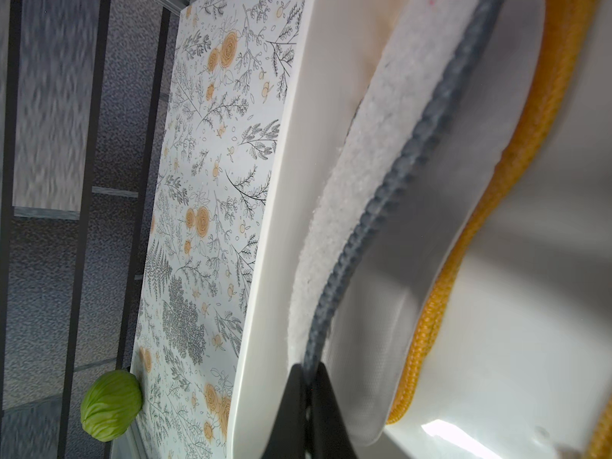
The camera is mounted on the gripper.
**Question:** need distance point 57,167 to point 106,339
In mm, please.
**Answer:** Estimated: 340 mm.

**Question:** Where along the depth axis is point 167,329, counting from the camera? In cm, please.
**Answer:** 40.7 cm or so.

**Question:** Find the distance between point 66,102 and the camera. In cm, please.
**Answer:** About 40.9 cm from the camera.

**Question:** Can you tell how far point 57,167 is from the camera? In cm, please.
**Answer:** That's 42.3 cm.

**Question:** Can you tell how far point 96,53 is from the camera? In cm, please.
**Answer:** Looks like 41.8 cm.

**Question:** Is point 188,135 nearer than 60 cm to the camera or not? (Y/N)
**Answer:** Y

